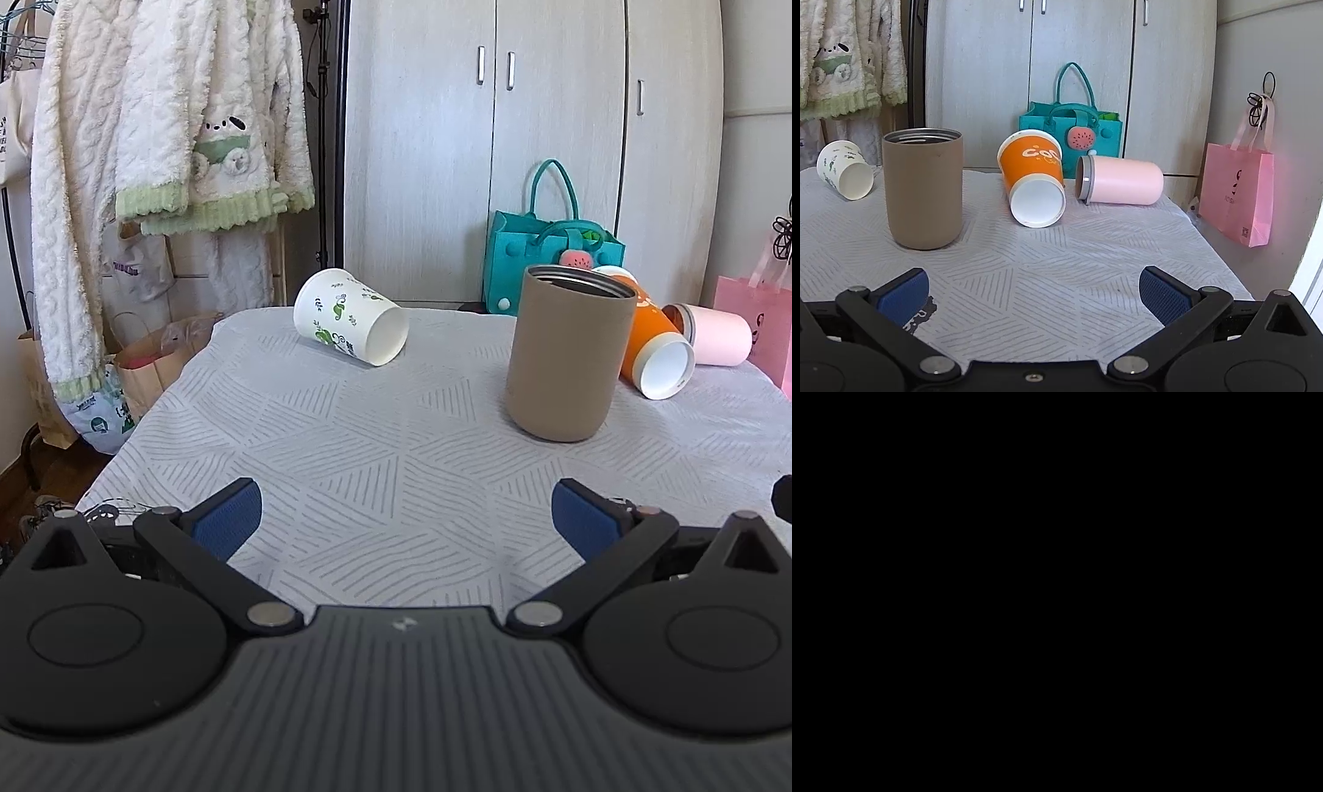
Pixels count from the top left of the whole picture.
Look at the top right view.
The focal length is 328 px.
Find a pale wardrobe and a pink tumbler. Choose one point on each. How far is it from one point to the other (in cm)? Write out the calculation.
Pale wardrobe: at (1073, 21), depth ≈ 97.3 cm
Pink tumbler: at (1122, 176), depth ≈ 40.4 cm
Gap in the image plane ≈ 55.7 cm
Depth gap = 97.3 − 40.4 = 56.9 cm
Distance = √(gap in the image plane² + depth gap²) = √(55.7² + 56.9²) = 79.6 cm
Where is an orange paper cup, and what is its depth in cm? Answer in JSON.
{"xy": [1036, 176], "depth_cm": 33.6}
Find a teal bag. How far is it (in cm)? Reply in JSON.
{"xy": [1070, 127], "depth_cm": 89.5}
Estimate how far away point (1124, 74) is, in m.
1.046
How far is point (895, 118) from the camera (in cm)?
117.5
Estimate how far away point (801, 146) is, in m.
1.114
